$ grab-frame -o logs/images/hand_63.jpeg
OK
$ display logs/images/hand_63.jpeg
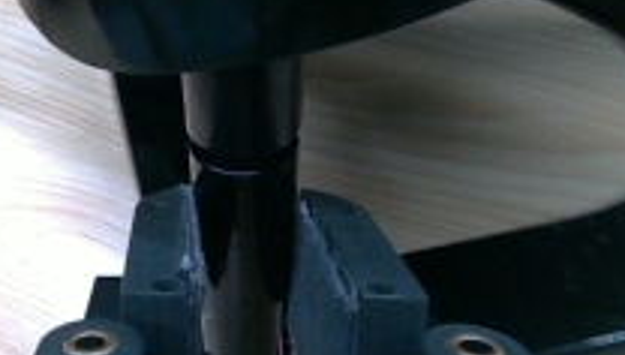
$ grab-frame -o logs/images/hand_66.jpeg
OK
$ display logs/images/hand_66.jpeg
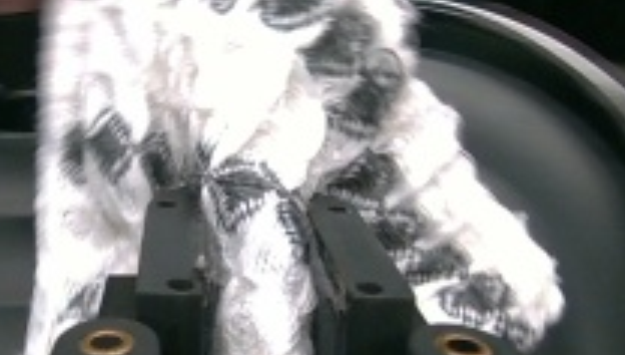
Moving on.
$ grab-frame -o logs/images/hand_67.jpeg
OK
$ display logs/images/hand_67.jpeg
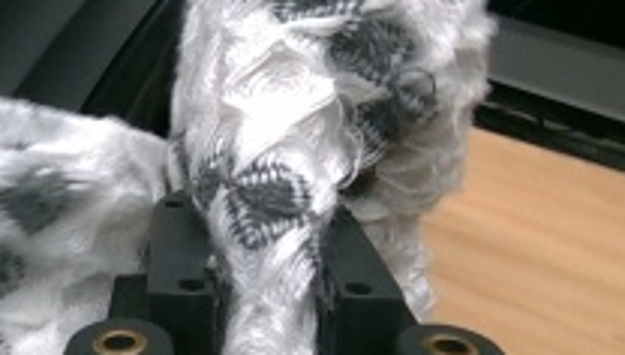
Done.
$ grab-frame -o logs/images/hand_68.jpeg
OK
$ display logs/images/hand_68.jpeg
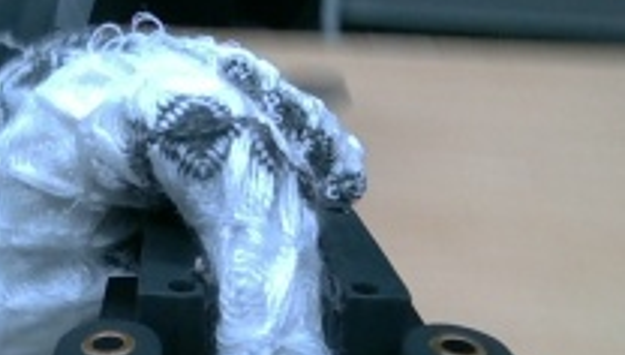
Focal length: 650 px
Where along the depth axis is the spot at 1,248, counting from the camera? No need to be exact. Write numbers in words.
nine centimetres
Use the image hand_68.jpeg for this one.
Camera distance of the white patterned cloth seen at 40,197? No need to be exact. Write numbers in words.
nine centimetres
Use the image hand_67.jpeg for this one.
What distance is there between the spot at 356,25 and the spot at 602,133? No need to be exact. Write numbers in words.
one hundred sixty-four centimetres
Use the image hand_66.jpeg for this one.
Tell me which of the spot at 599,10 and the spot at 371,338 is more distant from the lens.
the spot at 599,10
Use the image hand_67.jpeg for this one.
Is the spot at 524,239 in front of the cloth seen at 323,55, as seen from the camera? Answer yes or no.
no
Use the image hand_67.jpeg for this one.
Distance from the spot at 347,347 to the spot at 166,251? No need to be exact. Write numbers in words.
three centimetres
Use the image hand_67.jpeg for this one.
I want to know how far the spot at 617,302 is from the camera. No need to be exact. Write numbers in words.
thirty-five centimetres
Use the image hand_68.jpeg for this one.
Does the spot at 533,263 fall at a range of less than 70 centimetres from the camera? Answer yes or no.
yes
